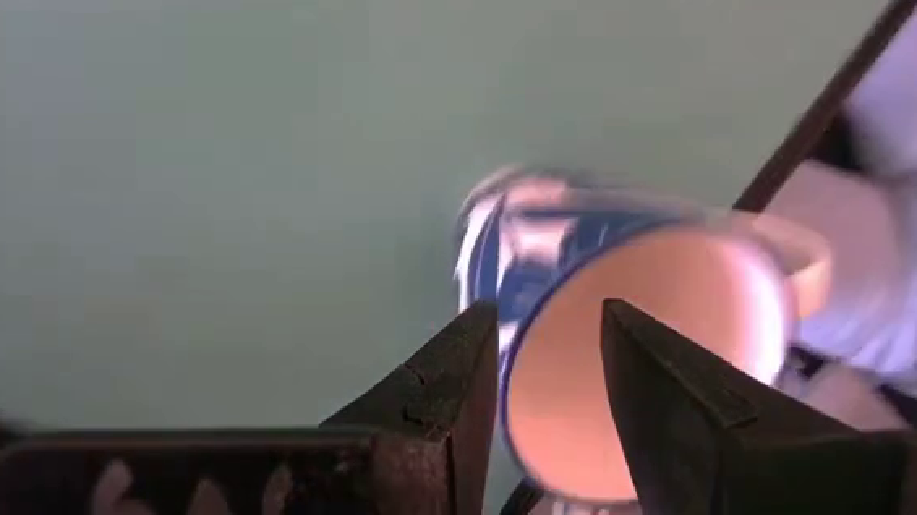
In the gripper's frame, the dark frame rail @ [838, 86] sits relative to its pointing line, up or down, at 3 centimetres up.
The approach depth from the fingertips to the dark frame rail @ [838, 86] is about 18 centimetres.
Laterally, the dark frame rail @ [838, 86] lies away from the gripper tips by 16 centimetres to the right.
